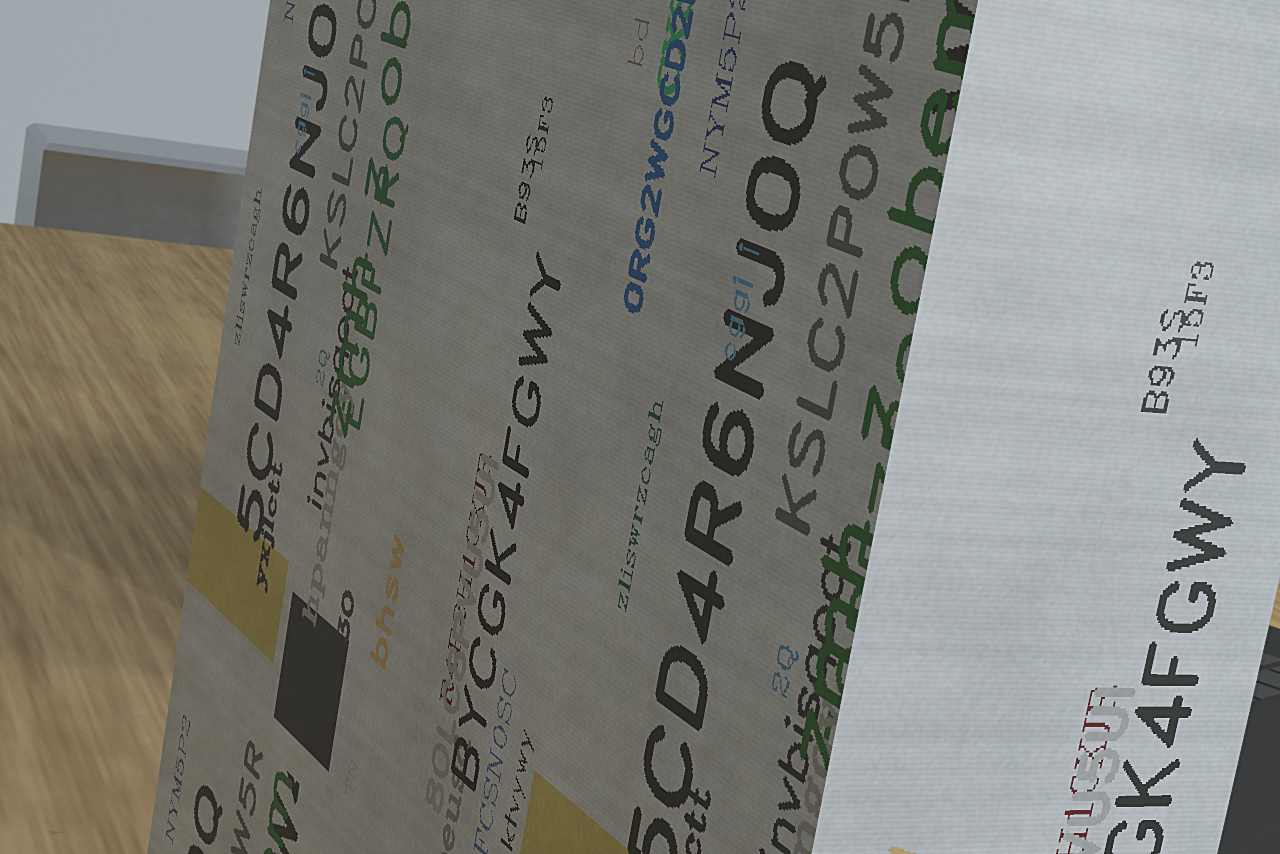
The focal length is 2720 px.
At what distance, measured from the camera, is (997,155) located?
276mm

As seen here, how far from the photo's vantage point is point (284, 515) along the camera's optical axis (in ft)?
1.392

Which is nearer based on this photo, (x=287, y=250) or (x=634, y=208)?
(x=634, y=208)

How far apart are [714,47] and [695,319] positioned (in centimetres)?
3.2

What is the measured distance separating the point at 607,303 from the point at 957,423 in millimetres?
66

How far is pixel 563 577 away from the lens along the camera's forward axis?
34.1cm

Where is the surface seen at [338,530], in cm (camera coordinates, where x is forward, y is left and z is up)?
(40.5, 4.5, -1.5)

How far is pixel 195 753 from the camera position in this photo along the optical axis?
453mm

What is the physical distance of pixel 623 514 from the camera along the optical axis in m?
0.328

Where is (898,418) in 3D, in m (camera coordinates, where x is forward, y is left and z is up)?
(0.279, -0.027, 0.001)

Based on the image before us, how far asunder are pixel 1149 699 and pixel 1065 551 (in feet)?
0.076

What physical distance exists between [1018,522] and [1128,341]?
0.023m

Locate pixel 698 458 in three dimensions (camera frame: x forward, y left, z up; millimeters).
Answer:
(313, -7, -4)

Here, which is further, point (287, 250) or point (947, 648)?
point (287, 250)

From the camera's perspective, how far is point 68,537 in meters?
0.833

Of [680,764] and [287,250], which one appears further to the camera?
[287,250]

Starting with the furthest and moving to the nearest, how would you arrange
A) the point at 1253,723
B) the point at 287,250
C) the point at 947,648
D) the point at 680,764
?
the point at 1253,723 → the point at 287,250 → the point at 680,764 → the point at 947,648

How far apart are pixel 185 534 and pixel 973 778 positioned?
1.942 feet

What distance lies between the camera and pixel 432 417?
1.240ft

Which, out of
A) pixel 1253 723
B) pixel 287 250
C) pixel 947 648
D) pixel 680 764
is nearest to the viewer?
pixel 947 648

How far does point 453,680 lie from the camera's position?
0.367 meters

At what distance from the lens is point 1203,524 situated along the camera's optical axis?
0.990 ft

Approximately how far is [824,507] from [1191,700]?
0.052 metres
